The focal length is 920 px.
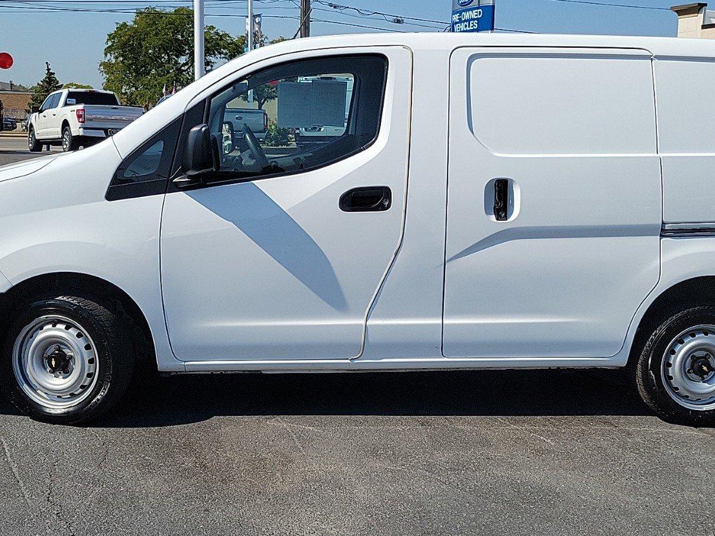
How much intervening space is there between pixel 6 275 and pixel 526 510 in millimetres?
2637

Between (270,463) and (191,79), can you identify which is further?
(191,79)

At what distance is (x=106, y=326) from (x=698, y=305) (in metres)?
2.98

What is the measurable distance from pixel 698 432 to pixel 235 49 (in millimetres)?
69151

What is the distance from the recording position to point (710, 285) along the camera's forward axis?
4.71 m

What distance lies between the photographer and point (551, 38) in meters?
4.55

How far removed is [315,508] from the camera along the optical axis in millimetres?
3745

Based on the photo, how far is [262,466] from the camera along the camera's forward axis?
4170 millimetres

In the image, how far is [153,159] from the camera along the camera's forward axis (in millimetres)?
4440

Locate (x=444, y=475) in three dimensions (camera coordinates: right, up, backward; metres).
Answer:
(0.38, -0.92, -4.10)

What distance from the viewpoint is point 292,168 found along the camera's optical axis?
445cm

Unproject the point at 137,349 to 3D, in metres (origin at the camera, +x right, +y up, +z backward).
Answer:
(-1.10, -0.40, -4.61)

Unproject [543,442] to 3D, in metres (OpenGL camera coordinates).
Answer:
(0.92, -0.86, -4.56)

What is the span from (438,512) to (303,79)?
217 cm

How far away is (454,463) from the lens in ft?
13.9

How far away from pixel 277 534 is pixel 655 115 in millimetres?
2719

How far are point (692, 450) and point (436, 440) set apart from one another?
125cm

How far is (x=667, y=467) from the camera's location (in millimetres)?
4252

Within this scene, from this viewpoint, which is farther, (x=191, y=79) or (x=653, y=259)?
(x=191, y=79)

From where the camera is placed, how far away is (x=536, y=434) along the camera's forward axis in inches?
184

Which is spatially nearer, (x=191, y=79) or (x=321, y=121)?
(x=321, y=121)
